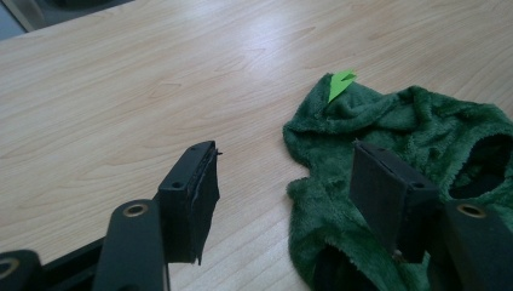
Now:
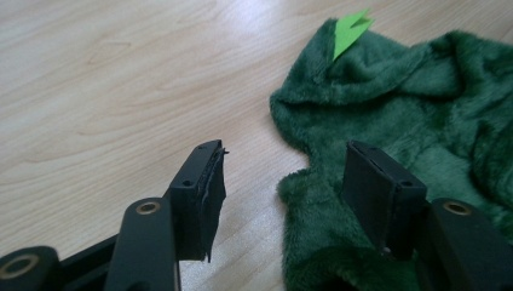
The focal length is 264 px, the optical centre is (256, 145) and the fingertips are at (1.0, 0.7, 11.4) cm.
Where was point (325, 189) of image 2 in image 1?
[319, 189]
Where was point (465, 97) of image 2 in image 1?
[418, 131]
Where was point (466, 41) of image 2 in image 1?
[420, 93]
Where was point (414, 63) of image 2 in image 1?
[385, 107]
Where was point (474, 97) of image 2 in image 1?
[424, 131]
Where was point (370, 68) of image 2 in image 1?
[354, 109]
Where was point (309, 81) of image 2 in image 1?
[311, 116]
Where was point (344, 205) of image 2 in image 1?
[332, 200]
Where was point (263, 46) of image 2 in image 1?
[278, 90]
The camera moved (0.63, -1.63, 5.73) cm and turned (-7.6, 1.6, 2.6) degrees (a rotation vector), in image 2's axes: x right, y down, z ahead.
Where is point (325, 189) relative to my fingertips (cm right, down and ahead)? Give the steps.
Match in image 1: (319, 189)
Lens distortion: small
With the camera's turn undone = (319, 189) rotated by (7.6, -1.6, -2.6) degrees = (312, 151)
Shift in y = 151 − 189 = -38 px
Pixels from centre = 151 − 145 = 6 px
Depth = (focal length × move down − pixels from centre × move ahead) / shift = (264 × (-1.63) − 6 × 5.73) / (-38) = (-430.32 − 34.38) / (-38) = -464.7 / (-38) = 12.2 cm
Right of the camera = (x − centre x) × depth / focal length = (325 − 256) × 12.2 / 264 = 3.2 cm
Down from the camera = (y − centre y) × depth / focal length = (189 − 145) × 12.2 / 264 = 2.0 cm
Offset = (right, down, depth) − fingertips = (3.2, 2.0, 12.2) − (1.0, 0.7, 11.4) = (2.2, 1.3, 0.8) cm
Between the fingers? maybe
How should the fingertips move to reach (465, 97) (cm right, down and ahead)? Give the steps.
Match in image 1: (418, 131)
Lens distortion: small
With the camera's turn undone = (418, 131) rotated by (7.6, -1.6, -2.6) degrees = (409, 89)
Shift in x = 409 − 465 = -56 px
Pixels from centre = 409 − 256 = 153 px
Depth = (focal length × move right − pixels from centre × move ahead) / shift = (264 × 0.63 − 153 × 5.73) / (-56) = (166.32 − 876.69) / (-56) = -710.37 / (-56) = 12.7 cm
Right of the camera = (x − centre x) × depth / focal length = (465 − 256) × 12.7 / 264 = 10.1 cm
Down from the camera = (y − centre y) × depth / focal length = (97 − 145) × 12.7 / 264 = -2.3 cm
Offset = (right, down, depth) − fingertips = (10.1, -2.3, 12.7) − (1.0, 0.7, 11.4) = (9.1, -3.0, 1.3) cm
Between the fingers? no
